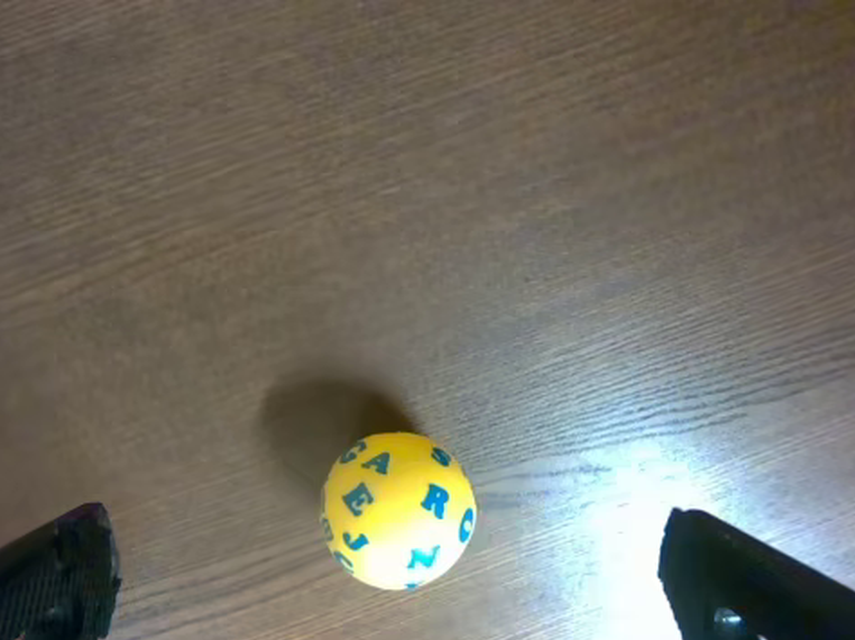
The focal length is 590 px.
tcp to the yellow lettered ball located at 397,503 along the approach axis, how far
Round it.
11 centimeters

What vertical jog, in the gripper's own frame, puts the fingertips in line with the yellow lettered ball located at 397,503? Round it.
9 centimeters down

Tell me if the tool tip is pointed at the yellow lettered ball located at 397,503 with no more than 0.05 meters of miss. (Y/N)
N

